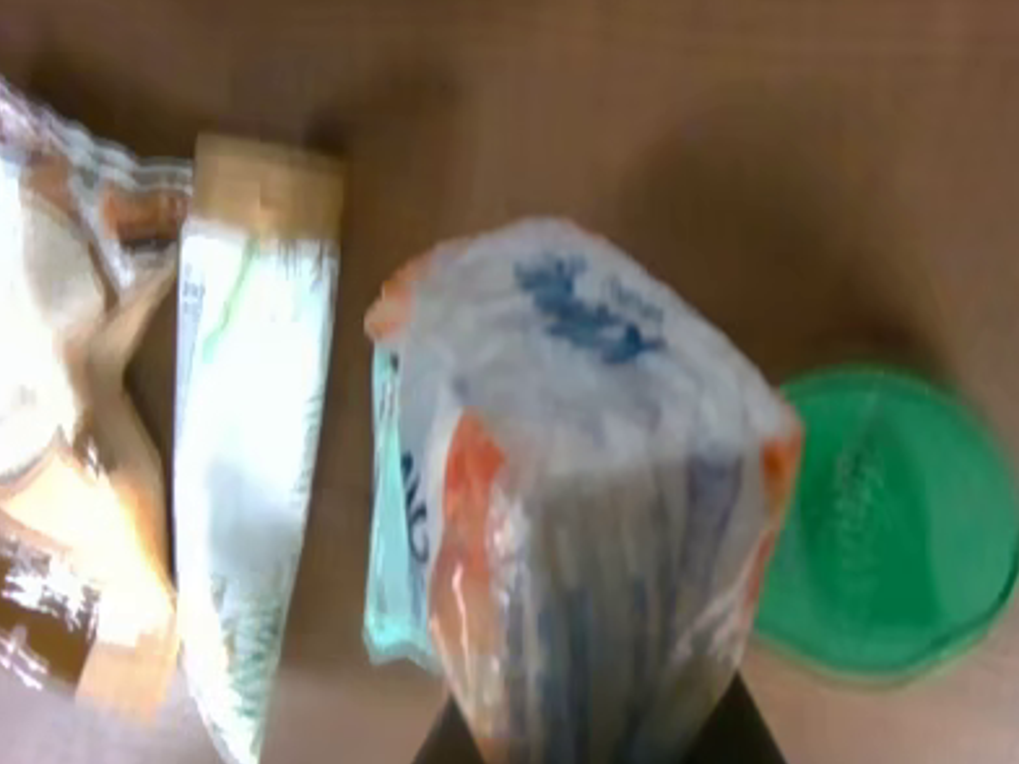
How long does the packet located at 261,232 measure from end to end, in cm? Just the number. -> 20.7
